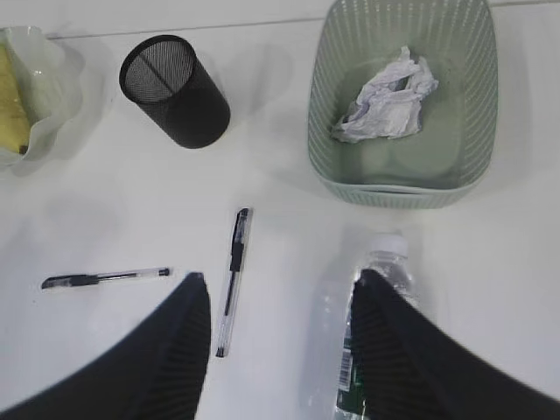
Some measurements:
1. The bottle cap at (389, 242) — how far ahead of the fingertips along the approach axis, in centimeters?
22.3cm or so.
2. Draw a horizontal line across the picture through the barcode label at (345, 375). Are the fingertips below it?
No.
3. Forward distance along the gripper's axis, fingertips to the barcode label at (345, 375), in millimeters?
153mm along the approach axis.
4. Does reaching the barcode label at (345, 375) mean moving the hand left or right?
Right!
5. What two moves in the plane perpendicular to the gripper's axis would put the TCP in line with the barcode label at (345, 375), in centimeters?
It's 5.6cm to the right and 20.2cm down.
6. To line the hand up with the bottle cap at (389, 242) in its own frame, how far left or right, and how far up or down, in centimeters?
It's 10.3cm to the right and 12.2cm down in the gripper's frame.
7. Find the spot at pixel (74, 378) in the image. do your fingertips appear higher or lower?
In the image, the fingertips appear higher than the spot at pixel (74, 378).
